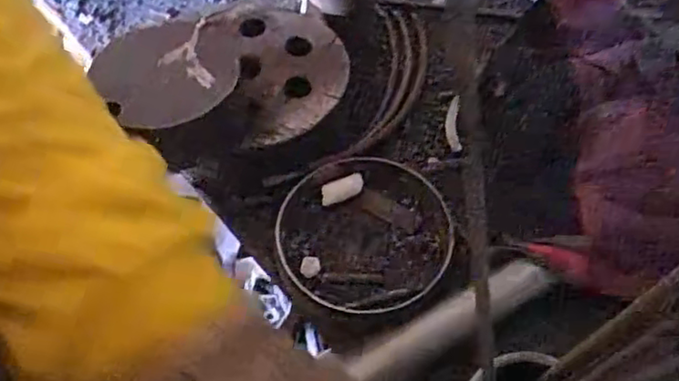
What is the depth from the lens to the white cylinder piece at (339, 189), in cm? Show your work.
Edges: (321, 197), (363, 182)
Real size across the view ≈ 2.5 cm
Size in the image = √((363 − 321)² + (197 − 182)²) = 45 px
Focal length ≈ 650 px
Distance = focal length × real size ÷ size in the image = 650 × 2.5 ÷ 45 = 36.1 cm
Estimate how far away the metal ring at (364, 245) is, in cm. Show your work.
Edges: (273, 236), (455, 236)
Real size across the view ≈ 9.3 cm
Size in the image = 455 − 273 = 182 px
Distance = focal length × real size ÷ size in the image = 650 × 9.3 ÷ 182 = 33.2 cm
